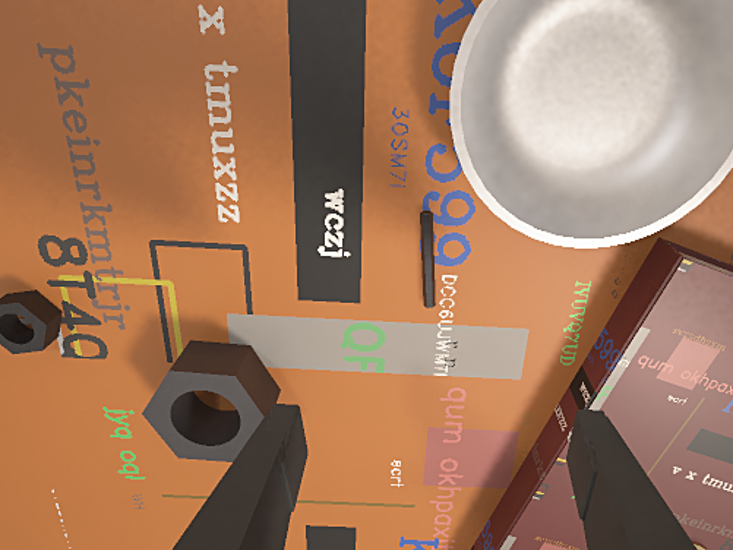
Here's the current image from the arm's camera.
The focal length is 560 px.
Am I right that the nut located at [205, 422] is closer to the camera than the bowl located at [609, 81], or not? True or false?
false
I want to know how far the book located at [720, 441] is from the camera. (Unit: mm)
193
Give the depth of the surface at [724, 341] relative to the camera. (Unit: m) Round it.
0.18
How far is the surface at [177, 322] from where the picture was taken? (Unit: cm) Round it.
21
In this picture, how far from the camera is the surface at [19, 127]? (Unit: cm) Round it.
19
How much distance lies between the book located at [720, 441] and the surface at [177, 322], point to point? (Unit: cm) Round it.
20
